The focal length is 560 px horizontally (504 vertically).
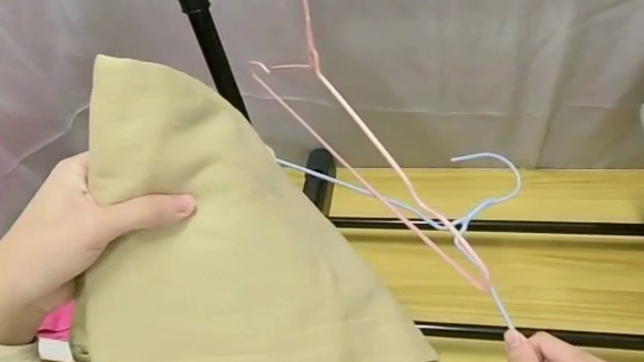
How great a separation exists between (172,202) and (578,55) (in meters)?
0.532

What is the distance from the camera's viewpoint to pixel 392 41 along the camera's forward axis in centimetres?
66.6

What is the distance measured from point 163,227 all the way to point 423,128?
507 millimetres

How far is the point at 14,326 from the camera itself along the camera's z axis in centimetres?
34.3

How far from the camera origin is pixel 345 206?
837 mm

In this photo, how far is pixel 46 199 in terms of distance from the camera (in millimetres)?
341

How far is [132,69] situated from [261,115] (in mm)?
435

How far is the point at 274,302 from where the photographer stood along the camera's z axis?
36.5 cm

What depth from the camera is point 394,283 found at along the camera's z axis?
0.789 meters

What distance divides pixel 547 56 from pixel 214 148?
18.48 inches

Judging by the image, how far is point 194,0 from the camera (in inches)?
17.03

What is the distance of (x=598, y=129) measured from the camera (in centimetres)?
75.4

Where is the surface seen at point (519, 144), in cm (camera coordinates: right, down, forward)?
(27.3, -5.7, 78.8)

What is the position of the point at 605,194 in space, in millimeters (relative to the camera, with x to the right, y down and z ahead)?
(376, 18, 769)

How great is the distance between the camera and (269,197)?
1.303ft

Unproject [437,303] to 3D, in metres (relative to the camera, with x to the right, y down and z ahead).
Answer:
(0.143, 0.165, 0.739)
